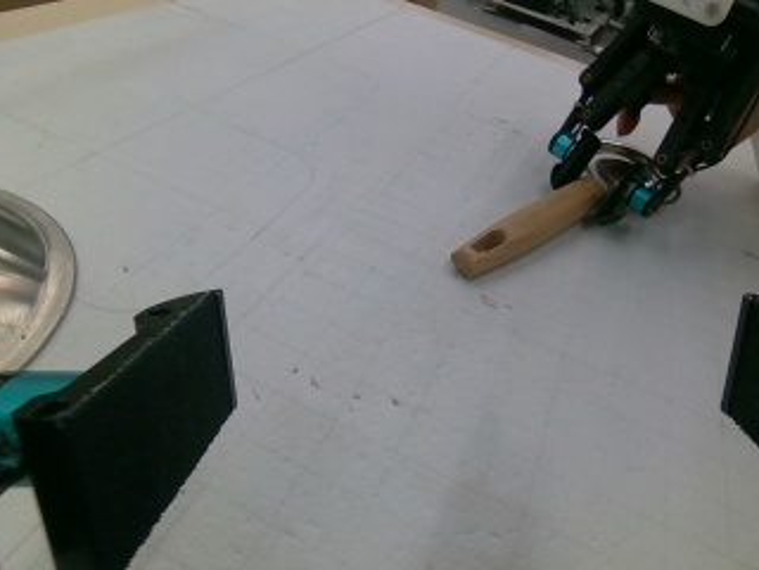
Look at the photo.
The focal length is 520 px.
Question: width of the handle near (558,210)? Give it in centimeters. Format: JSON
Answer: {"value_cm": 2.1}

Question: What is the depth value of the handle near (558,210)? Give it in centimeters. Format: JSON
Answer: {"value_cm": 28.3}

